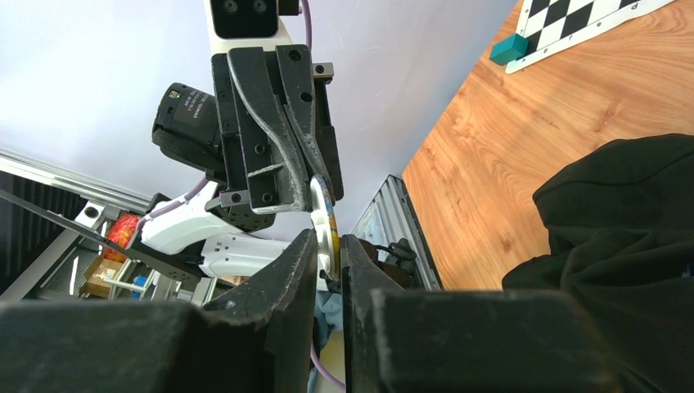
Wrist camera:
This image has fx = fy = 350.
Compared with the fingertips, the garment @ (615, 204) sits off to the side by 0.210 metres to the right.
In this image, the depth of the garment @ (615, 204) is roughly 0.261 metres.
